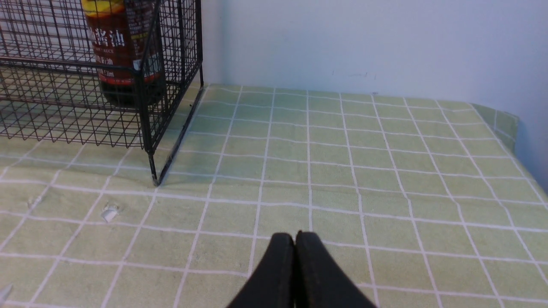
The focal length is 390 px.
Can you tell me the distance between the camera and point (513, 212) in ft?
1.277

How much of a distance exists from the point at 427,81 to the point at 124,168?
1.437 ft

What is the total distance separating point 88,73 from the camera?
55.4 centimetres

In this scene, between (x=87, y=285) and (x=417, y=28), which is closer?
(x=87, y=285)

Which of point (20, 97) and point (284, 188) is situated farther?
point (20, 97)

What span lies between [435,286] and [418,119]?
0.950 feet

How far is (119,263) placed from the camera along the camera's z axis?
0.308 metres

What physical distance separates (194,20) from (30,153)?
0.247 meters

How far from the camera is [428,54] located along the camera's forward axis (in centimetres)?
55.7

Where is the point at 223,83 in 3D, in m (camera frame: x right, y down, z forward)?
(-0.089, -0.119, 0.593)

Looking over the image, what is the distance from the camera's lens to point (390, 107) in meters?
0.569

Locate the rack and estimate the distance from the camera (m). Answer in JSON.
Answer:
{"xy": [146, 107], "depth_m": 0.345}

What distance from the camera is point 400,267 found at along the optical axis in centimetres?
32.1

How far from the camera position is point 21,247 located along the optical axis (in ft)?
1.024

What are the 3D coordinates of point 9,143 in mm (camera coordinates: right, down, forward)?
(-301, -19, 430)

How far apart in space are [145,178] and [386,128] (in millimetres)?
307

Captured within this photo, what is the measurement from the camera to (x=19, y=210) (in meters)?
0.345

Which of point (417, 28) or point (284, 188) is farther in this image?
point (417, 28)
